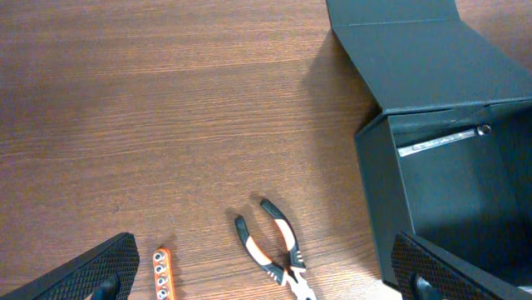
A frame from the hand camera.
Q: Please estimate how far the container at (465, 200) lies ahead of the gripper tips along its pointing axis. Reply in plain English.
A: The along-axis distance from the fingertips to the container at (465, 200) works out to 21.0 cm.
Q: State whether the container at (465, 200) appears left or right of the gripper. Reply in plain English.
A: From the hand's current position, the container at (465, 200) is to the right.
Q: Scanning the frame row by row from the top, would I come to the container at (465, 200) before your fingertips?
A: Yes.
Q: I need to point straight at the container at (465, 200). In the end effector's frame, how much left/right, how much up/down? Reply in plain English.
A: The alignment correction needed for the container at (465, 200) in the gripper frame is 25.6 cm to the right and 13.6 cm down.
